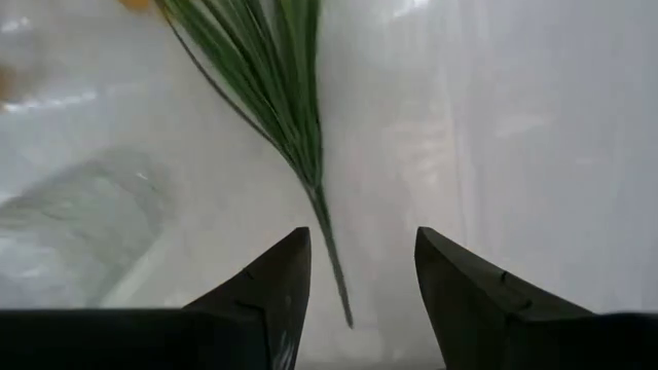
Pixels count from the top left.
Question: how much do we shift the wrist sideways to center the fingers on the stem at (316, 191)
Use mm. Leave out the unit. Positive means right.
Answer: -21

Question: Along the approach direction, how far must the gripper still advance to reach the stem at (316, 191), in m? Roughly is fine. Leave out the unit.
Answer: 0.09

